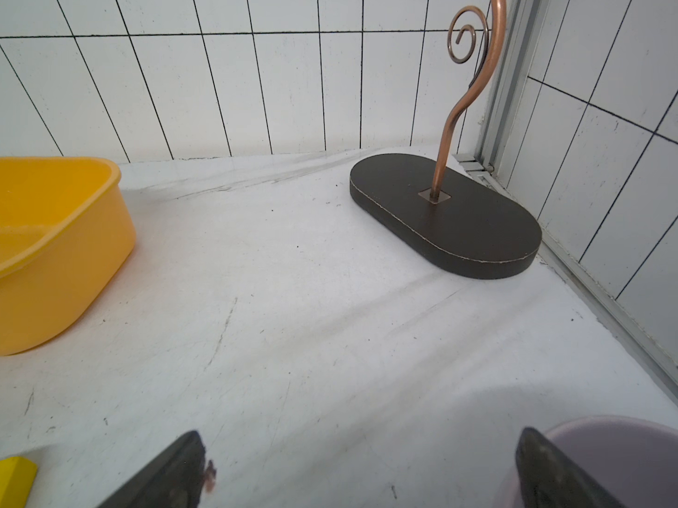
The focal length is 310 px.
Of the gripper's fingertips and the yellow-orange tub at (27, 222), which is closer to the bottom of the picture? The gripper's fingertips
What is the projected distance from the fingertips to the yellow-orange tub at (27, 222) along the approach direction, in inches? 8.6 in
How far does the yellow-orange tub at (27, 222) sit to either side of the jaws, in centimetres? Left: 31.6 cm
